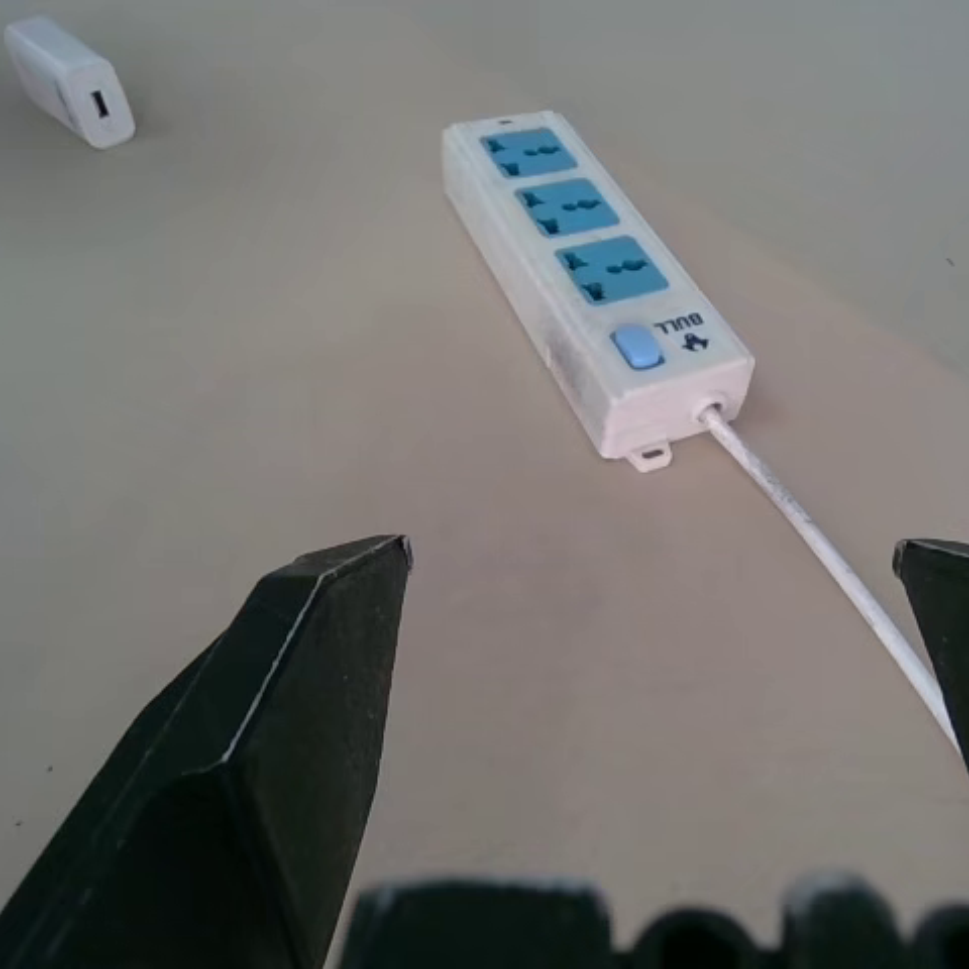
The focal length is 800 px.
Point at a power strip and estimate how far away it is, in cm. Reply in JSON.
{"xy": [638, 352], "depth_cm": 25.4}
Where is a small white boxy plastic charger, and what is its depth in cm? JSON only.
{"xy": [73, 85], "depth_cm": 33.1}
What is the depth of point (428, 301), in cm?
32.1
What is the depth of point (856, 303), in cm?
33.8
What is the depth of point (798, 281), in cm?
34.4
